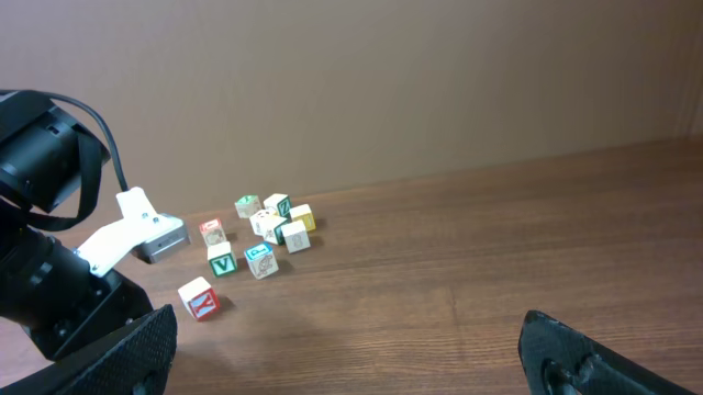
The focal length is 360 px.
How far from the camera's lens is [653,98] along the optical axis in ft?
1.823

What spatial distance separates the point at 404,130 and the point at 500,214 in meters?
0.212

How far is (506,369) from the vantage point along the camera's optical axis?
27.1 centimetres

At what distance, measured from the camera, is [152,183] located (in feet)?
2.157

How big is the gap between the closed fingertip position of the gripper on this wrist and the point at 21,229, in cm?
25.7

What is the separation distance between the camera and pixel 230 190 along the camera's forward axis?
0.658 meters

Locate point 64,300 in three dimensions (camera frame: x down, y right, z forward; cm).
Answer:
(7.3, -20.1, 25.0)

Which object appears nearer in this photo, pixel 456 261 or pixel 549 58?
pixel 456 261

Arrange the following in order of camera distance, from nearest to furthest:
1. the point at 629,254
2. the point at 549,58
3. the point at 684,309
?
the point at 684,309 < the point at 629,254 < the point at 549,58

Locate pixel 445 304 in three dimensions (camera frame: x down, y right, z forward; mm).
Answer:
(104, 94, 344)

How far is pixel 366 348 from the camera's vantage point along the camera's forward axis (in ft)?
1.030

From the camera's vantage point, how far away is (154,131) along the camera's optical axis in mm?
611

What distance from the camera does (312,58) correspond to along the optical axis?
549 mm

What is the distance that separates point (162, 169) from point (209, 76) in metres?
0.200

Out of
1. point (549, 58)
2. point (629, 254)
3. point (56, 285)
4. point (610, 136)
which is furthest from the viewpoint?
point (610, 136)

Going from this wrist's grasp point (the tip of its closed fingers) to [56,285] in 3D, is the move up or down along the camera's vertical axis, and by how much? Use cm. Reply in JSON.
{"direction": "down", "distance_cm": 2.7}

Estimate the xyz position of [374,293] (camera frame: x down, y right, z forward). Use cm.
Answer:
(10.3, 2.8, 37.8)

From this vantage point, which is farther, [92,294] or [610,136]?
[610,136]

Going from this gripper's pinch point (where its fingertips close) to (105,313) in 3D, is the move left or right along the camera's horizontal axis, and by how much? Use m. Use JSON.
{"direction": "left", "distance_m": 0.179}

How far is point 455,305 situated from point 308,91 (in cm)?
39.5

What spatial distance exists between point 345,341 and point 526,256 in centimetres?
21.7

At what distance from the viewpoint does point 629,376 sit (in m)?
0.061

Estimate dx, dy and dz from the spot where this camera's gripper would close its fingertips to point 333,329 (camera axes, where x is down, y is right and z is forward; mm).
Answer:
(93, -14, 246)

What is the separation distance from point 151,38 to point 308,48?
242 mm

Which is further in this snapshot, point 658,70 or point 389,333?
point 658,70

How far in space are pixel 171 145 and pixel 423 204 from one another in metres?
0.442

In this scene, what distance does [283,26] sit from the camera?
529 mm
